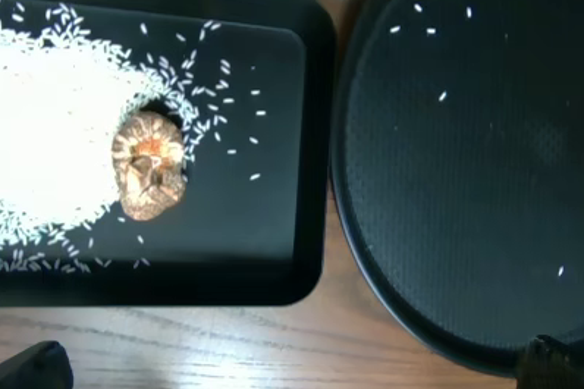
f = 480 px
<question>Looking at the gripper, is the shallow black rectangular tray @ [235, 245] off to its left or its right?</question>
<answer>left</answer>
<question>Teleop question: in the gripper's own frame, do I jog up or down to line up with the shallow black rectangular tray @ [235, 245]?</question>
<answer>down</answer>
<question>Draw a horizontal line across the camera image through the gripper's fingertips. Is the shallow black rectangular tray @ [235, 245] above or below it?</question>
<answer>above</answer>
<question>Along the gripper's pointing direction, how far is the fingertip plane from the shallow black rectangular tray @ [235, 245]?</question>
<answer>0.20 m</answer>
